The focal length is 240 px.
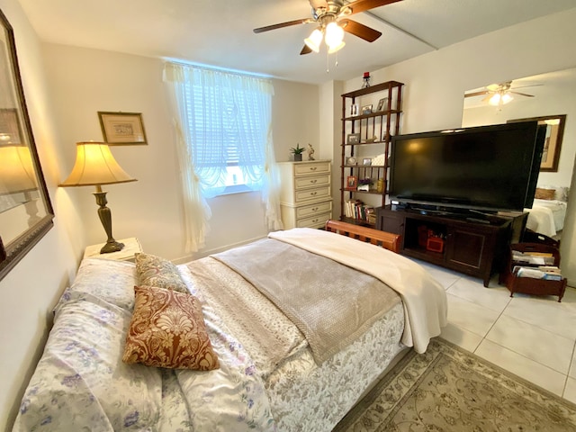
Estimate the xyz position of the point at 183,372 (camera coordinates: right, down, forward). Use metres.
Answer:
(-0.37, 0.55, 0.86)

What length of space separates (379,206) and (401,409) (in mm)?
2633

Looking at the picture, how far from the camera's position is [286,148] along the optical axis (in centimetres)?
375

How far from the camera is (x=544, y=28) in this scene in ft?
6.97

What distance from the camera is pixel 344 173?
12.4ft

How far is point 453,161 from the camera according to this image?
257 centimetres

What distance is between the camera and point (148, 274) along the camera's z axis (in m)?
1.28

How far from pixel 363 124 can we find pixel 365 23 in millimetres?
1627

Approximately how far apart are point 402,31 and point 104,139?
308cm

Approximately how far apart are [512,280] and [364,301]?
1846 millimetres

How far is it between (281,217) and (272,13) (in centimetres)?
247

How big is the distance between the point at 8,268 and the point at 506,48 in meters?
3.77

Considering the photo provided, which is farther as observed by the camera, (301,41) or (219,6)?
(301,41)

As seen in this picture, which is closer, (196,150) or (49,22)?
(49,22)

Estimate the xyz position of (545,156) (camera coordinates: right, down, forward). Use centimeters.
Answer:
(232, -54, 220)

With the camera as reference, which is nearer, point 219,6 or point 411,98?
point 219,6

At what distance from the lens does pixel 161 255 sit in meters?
2.96

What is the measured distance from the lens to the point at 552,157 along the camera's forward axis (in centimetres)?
219

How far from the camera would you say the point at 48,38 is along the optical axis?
82.6 inches

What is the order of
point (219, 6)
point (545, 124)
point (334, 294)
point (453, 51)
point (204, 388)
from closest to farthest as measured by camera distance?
1. point (204, 388)
2. point (334, 294)
3. point (219, 6)
4. point (545, 124)
5. point (453, 51)

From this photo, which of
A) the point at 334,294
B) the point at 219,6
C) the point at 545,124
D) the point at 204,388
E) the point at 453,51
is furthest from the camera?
the point at 453,51

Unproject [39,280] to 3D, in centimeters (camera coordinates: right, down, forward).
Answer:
(-105, 27, 103)

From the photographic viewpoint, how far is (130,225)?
2.72 meters
